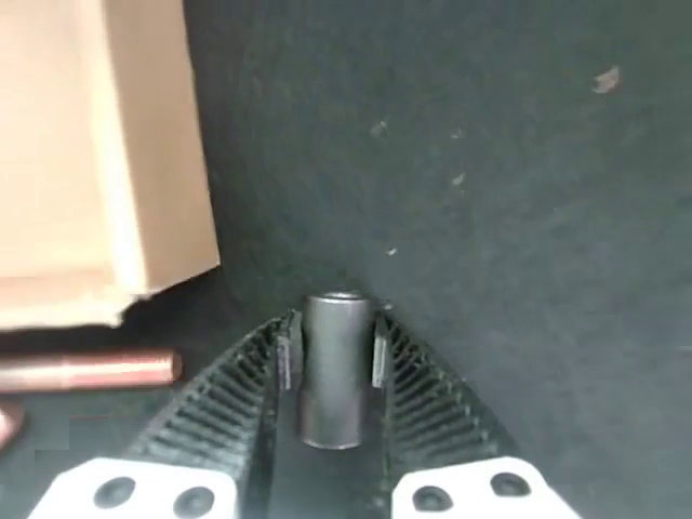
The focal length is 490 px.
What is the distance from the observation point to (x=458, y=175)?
0.124 metres

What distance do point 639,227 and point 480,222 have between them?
0.038m

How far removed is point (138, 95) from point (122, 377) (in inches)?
3.12

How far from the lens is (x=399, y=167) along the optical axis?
126mm

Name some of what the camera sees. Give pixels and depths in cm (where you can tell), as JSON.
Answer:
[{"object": "cardboard box", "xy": [98, 163]}, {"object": "dark sleeve", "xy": [332, 367], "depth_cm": 12.4}]

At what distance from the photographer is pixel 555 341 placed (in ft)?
0.419

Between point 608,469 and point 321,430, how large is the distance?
0.254ft

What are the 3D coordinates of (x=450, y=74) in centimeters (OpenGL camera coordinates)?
(2.3, 4.6, -12.1)

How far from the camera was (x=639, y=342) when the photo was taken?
0.125 metres

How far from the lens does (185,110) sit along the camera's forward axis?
0.122 m

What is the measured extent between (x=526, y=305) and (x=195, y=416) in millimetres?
84

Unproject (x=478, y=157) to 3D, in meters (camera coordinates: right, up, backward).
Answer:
(0.030, 0.026, -0.123)

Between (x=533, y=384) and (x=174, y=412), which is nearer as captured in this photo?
(x=174, y=412)

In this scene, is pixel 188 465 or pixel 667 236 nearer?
pixel 188 465

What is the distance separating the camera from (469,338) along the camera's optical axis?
0.130 metres

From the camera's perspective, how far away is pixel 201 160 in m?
0.129

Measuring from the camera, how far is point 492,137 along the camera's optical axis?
0.400 ft

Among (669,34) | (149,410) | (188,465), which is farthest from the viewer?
(149,410)
